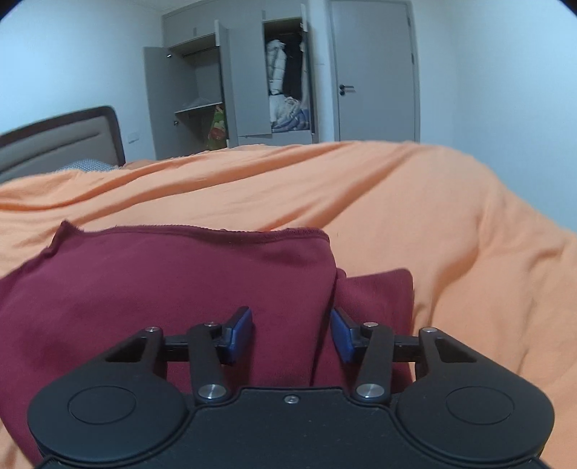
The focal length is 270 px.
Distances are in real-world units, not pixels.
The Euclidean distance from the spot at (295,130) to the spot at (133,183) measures 2.25 m.
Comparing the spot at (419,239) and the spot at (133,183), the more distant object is the spot at (133,183).
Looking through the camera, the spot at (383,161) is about 0.49 m away.
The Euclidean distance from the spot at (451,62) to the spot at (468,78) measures 0.39 m.
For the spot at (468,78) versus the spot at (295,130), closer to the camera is the spot at (468,78).
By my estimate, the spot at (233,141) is 2.47 m from the camera.
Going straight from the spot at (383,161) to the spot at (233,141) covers 2.29 m.
